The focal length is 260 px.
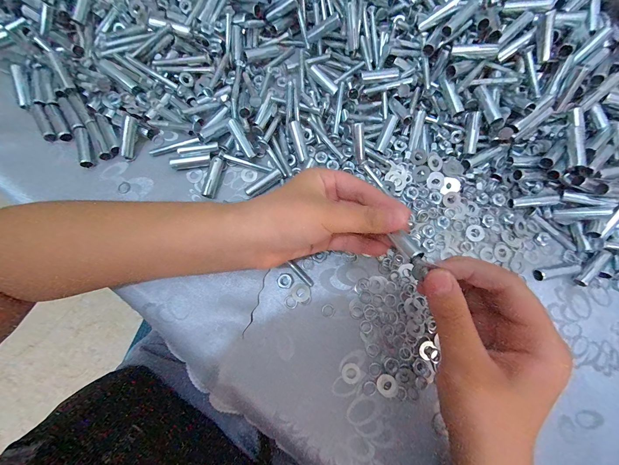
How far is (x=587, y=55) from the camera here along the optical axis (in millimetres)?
242

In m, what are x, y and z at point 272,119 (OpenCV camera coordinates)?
(-0.037, -0.113, 0.262)

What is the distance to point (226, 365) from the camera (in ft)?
0.741

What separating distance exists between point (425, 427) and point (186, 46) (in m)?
0.424

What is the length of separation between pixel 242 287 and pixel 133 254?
9.0 centimetres

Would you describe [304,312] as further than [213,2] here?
No

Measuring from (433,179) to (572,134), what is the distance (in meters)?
0.128

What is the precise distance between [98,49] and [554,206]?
1.578ft

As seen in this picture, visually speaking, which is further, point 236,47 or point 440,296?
point 236,47

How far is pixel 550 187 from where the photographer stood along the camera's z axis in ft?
0.859

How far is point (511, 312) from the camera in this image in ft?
0.477

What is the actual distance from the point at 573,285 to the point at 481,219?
4.26 inches

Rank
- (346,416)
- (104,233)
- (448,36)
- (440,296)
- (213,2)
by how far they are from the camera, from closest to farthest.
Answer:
(440,296) < (104,233) < (346,416) < (448,36) < (213,2)

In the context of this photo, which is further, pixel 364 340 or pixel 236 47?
pixel 236 47

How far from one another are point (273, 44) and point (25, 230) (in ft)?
0.936

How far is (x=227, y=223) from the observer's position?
0.563 ft

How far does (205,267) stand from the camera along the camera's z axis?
0.200 m

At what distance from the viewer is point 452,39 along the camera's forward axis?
25.6 centimetres

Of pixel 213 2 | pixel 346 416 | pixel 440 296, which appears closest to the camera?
pixel 440 296

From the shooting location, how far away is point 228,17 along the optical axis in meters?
0.277

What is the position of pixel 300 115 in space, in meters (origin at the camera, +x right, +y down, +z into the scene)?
(-0.009, -0.117, 0.263)

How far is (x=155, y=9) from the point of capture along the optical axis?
274 mm

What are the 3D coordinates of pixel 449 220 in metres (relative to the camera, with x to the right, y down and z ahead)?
(0.138, -0.012, 0.257)
